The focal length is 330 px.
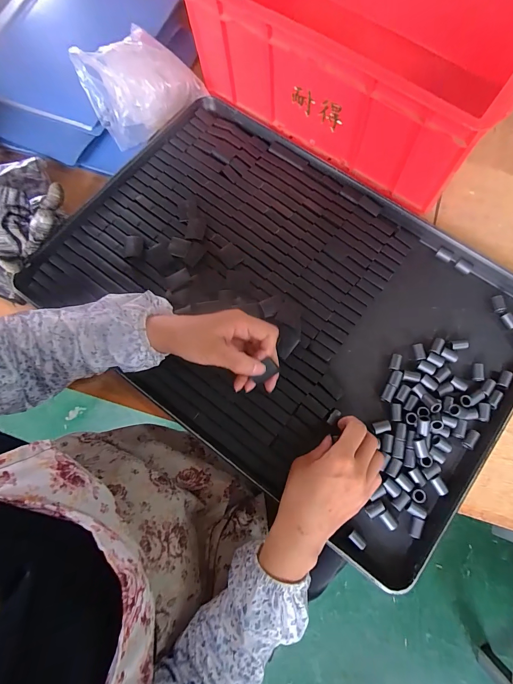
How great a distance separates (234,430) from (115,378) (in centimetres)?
16.7

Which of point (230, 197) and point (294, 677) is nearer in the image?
point (230, 197)

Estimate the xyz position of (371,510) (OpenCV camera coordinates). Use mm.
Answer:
(127, 186, 345)

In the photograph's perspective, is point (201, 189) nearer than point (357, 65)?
No

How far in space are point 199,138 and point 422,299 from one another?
0.40 m

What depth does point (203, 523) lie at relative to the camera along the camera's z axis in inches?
16.93

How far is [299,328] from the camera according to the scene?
0.40 m

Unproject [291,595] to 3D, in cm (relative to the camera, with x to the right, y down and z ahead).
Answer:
(3.2, 22.7, 28.5)

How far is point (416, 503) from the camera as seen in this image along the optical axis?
0.34 metres

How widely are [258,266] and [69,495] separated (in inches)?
12.55

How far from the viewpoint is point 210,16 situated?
1.431 ft

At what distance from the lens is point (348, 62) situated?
363mm

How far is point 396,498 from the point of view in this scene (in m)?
0.35

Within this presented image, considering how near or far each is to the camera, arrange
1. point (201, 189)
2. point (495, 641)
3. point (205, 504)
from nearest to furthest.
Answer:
point (205, 504) < point (201, 189) < point (495, 641)

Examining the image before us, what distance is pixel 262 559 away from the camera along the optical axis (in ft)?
0.96

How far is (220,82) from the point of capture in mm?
520

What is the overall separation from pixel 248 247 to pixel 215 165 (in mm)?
145

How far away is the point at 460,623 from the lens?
90.2cm

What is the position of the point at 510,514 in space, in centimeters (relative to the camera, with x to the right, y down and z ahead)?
(28.6, 19.4, 33.7)

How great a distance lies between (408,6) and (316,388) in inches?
24.83

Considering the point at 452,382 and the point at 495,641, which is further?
the point at 495,641

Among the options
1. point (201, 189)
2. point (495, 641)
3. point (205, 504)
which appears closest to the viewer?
point (205, 504)

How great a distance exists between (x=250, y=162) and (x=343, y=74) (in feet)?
0.53
